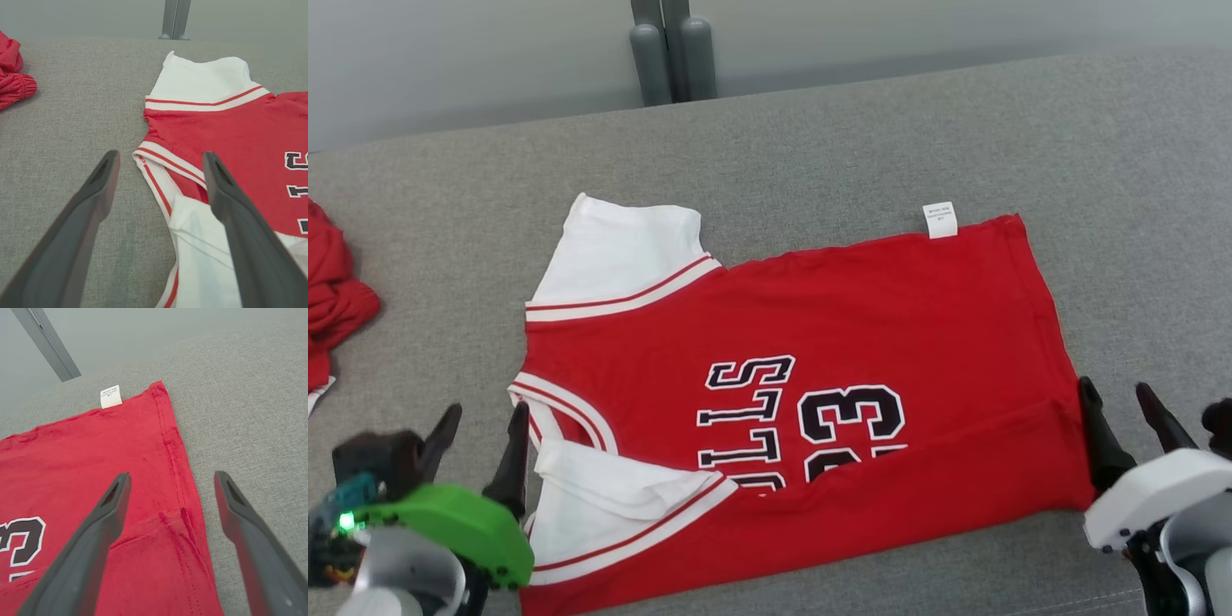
The jersey at x=61, y=479 has a depth from the camera of 22.5 cm.
The real-world distance between the jersey at x=61, y=479 and pixel x=59, y=581 is approximately 18.0 cm.
Looking at pixel x=19, y=433 and pixel x=59, y=581, what sits nearer the lens is pixel x=59, y=581.
Comparing pixel x=114, y=450 and pixel x=286, y=485, the more distant object is pixel x=114, y=450.
